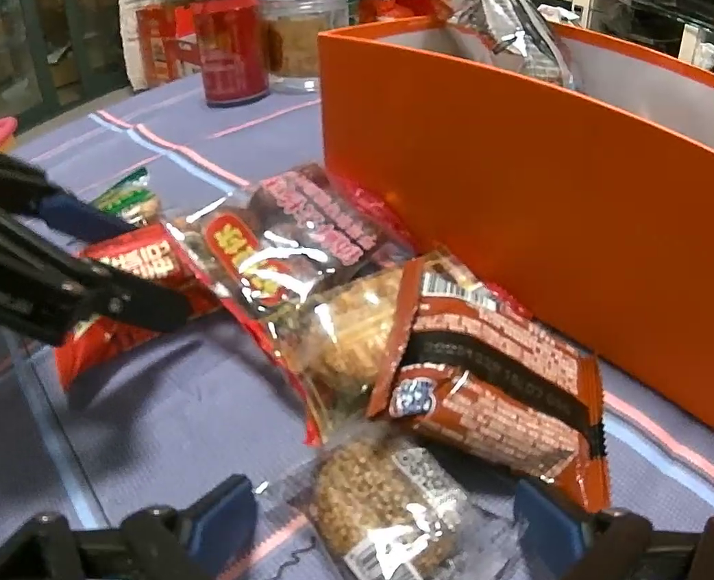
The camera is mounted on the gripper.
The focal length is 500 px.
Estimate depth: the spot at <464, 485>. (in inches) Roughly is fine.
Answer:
Somewhere near 6 inches.
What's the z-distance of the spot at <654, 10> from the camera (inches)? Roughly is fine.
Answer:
Looks like 47 inches.
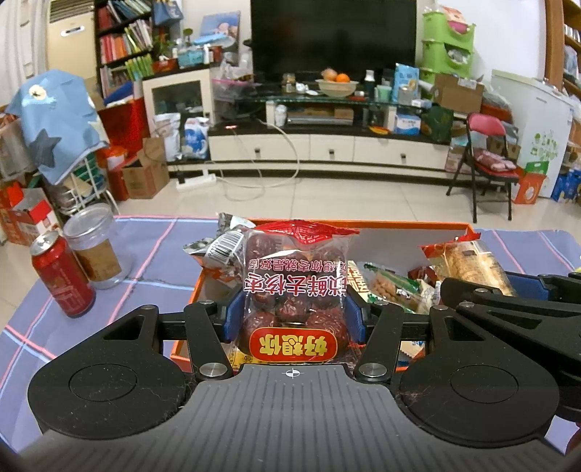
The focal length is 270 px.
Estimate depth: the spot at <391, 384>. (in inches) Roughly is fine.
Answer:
Somewhere near 2 inches.
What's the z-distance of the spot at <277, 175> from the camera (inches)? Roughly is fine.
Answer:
Looks like 60 inches.
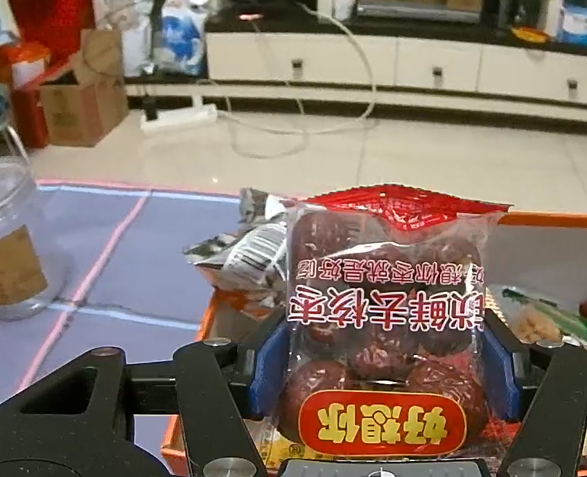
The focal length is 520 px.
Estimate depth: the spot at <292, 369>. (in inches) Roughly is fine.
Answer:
Somewhere near 5 inches.
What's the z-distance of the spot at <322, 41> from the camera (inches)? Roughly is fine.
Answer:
Looks like 55 inches.
